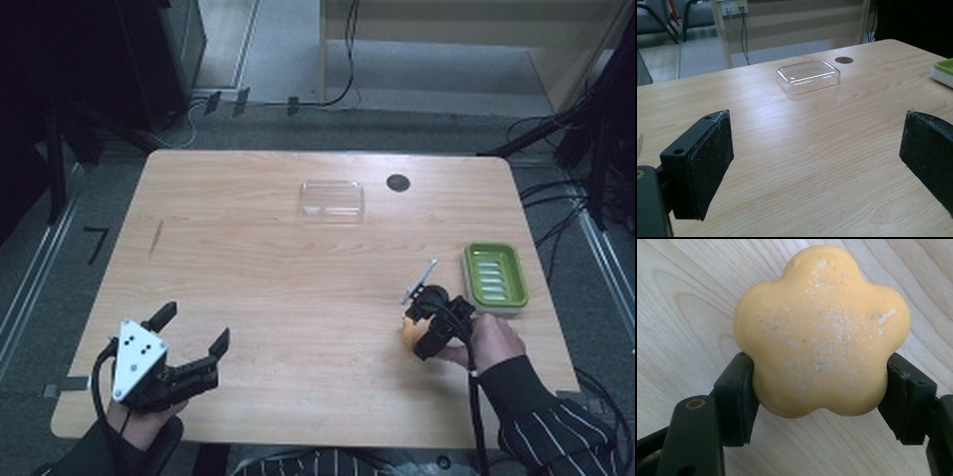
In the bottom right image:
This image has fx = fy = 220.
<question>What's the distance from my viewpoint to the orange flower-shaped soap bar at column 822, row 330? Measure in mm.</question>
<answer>Around 69 mm.</answer>
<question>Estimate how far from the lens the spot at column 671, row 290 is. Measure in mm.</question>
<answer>113 mm.</answer>
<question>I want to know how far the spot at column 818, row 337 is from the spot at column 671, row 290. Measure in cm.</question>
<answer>Around 9 cm.</answer>
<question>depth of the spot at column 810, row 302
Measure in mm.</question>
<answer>The camera is 68 mm from the spot at column 810, row 302.</answer>
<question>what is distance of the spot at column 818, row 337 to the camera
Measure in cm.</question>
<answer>That's 7 cm.</answer>
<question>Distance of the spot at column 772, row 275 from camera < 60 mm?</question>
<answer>no</answer>
